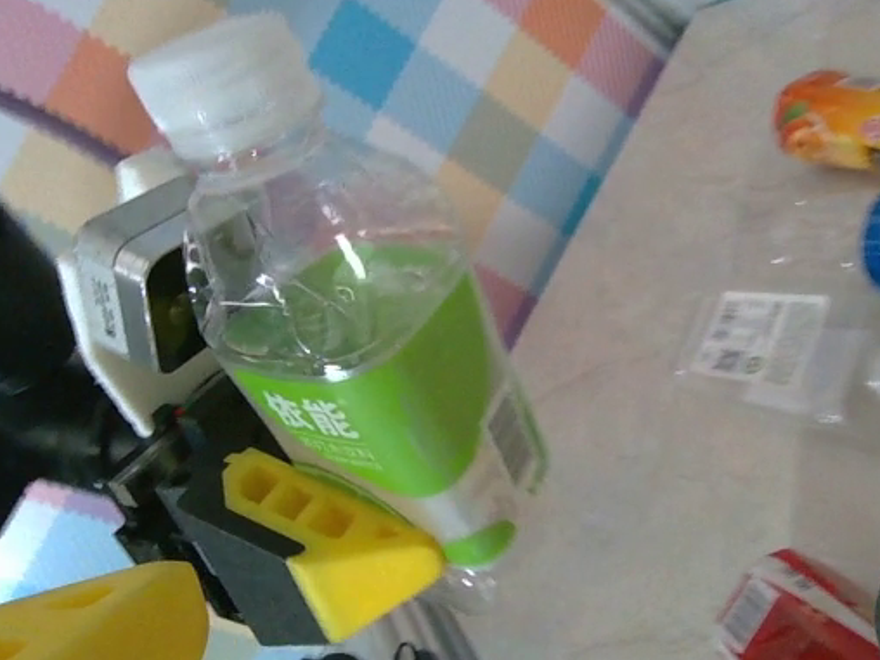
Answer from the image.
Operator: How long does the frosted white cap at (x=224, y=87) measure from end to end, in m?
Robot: 0.032
